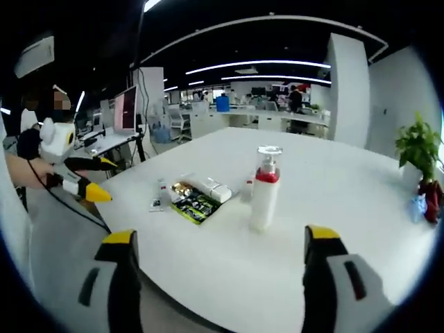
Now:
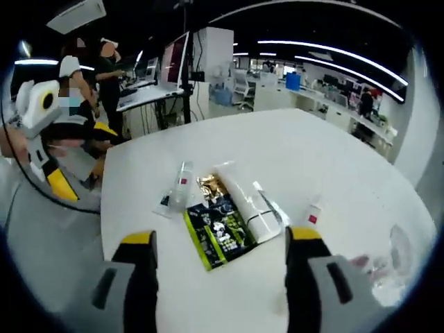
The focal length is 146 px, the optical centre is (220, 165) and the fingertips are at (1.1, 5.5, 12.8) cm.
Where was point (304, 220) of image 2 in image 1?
[245, 185]
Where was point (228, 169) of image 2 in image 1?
[189, 175]
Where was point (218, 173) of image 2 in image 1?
[183, 180]
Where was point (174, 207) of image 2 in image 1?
[164, 203]
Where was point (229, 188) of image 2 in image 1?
[193, 185]
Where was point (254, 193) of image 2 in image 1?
[208, 181]
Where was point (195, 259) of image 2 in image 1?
[188, 223]
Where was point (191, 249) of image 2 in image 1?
[183, 219]
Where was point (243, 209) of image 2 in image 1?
[205, 189]
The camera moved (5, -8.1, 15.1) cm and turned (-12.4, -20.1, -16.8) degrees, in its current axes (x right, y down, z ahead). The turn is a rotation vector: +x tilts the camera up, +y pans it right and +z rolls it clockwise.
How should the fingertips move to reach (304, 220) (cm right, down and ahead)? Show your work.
In image 1: (245, 185)
Lens distortion: too large to triangulate
Depth by eye ≈ 19.1 cm
Right of the camera ≈ 13.4 cm
Down from the camera ≈ 8.8 cm
From the fingertips = (right, down, depth) - fingertips = (13.4, 8.8, 19.1) - (1.1, 5.5, 12.8) = (12.3, 3.3, 6.3) cm
Would the fingertips close on that exact spot? no
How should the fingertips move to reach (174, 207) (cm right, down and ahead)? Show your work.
In image 1: (164, 203)
Lens distortion: small
Corrected for the turn = (164, 203) rotated by (12.4, 20.1, 16.8) degrees = (215, 160)
Shift in y = 160 - 207 = -47 px
Pixels from centre = 160 - 165 = -5 px
Depth = (focal length · move down - pixels from centre · move ahead) / shift = (146 · (-8.1) - (-5) · 15.1) / (-47) = (-1182.6 - (-75.5)) / (-47) = -1107.1 / (-47) = 23.6 cm
Right of the camera ≈ -8.1 cm
Down from the camera ≈ 7.2 cm
From the fingertips = (right, down, depth) - fingertips = (-8.1, 7.2, 23.6) - (1.1, 5.5, 12.8) = (-9.2, 1.7, 10.8) cm
Would the fingertips close on that exact spot? no
